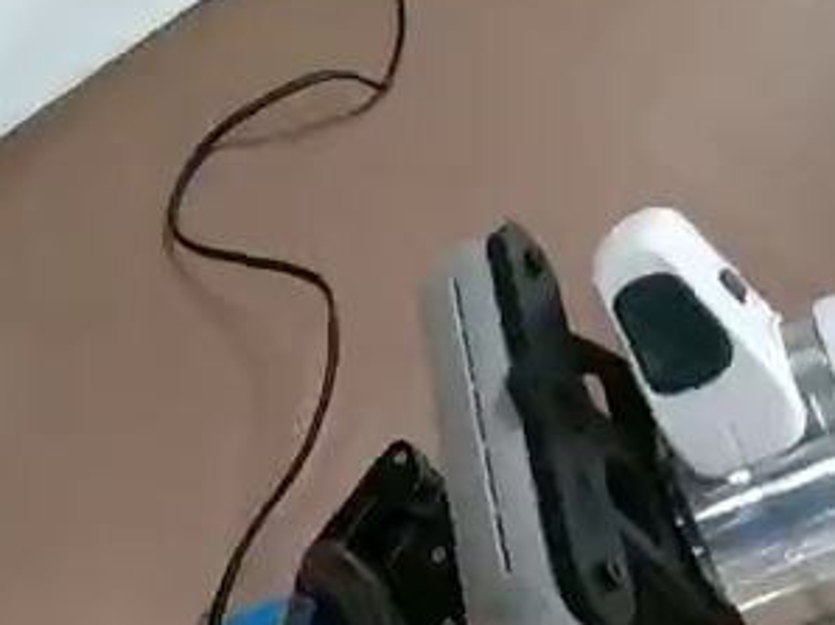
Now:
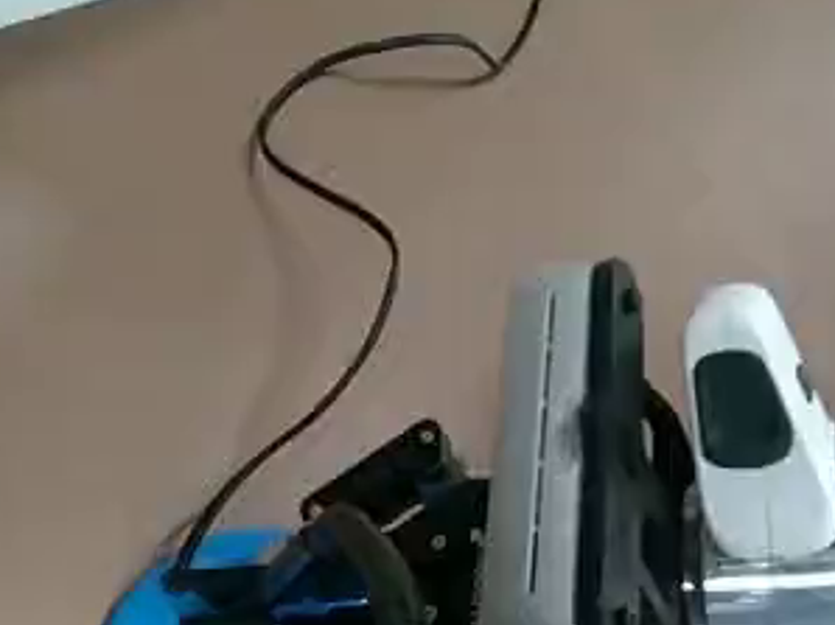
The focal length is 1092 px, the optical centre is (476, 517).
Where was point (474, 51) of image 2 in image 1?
[353, 80]
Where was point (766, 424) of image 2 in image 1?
[702, 338]
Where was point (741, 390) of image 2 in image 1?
[666, 313]
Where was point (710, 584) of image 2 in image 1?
[700, 514]
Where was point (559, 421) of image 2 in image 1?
[492, 400]
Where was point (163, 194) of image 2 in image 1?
[95, 311]
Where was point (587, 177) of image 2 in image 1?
[501, 164]
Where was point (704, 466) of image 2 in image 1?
[655, 399]
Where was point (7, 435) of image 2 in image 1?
[11, 584]
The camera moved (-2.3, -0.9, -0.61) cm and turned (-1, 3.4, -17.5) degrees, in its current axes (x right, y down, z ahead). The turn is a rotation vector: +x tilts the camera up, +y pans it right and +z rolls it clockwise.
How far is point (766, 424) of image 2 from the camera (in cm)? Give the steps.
Same point in image 1: (702, 338)
Lens distortion: small
Corrected for the turn = (702, 338) rotated by (1, -3.4, 17.5) degrees = (682, 387)
Disparity in x = 682 - 766 = -84 px
Pixels from centre = 682 - 476 = 206 px
Depth = (focal length * move right - pixels from centre * move ahead) / disparity = (1092 * (-2.3) - 206 * (-0.61)) / (-84) = (-2511.6 - (-125.66)) / (-84) = -2385.94 / (-84) = 28.4 cm
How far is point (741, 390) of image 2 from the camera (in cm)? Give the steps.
Same point in image 1: (666, 313)
Lens distortion: small
Corrected for the turn = (666, 313) rotated by (1, -3.4, 17.5) degrees = (656, 352)
Disparity in x = 656 - 741 = -85 px
Pixels from centre = 656 - 476 = 180 px
Depth = (focal length * move right - pixels from centre * move ahead) / disparity = (1092 * (-2.3) - 180 * (-0.61)) / (-85) = (-2511.6 - (-109.8)) / (-85) = -2401.8 / (-85) = 28.3 cm
